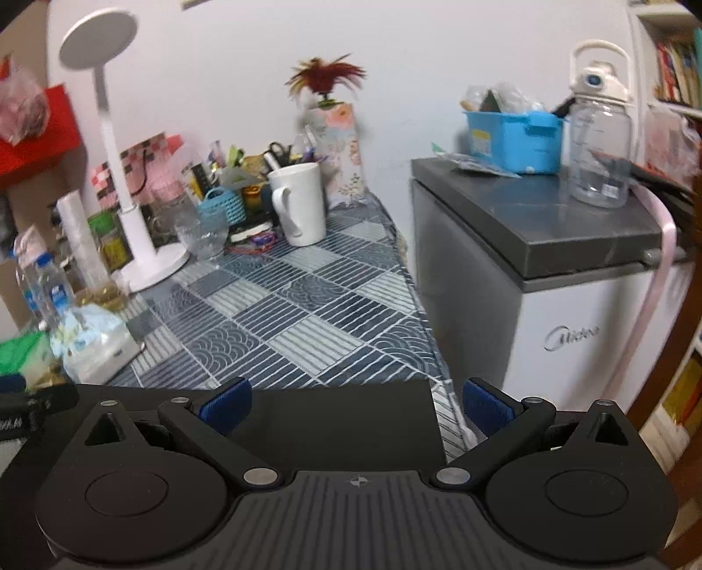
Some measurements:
- Distance from camera: which is greater, the blue tub @ x=513, y=140 or the small white fridge @ x=570, y=333?
- The blue tub
- Estimate how far the small white fridge @ x=570, y=333 lies from point x=526, y=145 in the physical scene.
- 35cm
- Of point x=230, y=418 and the table @ x=307, y=316, is the latter farther from the camera?
- Yep
- Please tell me the depth of point x=617, y=152 as seen from the camera.
- 32cm
- If I drew a straight line from the blue tub @ x=513, y=140 to the table @ x=307, y=316, how long would it be?
- 47cm
- depth check: point x=368, y=311 vs point x=474, y=310, which is farther
- Point x=474, y=310
- Camera-wise, point x=510, y=435 or point x=526, y=145, which is closer?
- Point x=510, y=435
- Are the camera and point x=186, y=215 separated by more than 40cm?
- Yep
